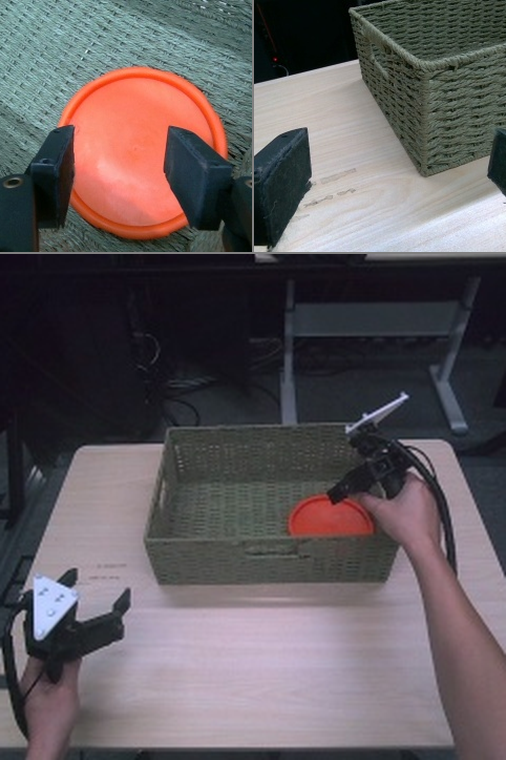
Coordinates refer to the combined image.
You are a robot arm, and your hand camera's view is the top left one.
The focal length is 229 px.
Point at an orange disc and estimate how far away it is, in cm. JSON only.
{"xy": [141, 152], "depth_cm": 20.3}
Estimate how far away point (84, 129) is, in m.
0.217
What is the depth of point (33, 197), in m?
0.063
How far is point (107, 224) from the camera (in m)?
0.194
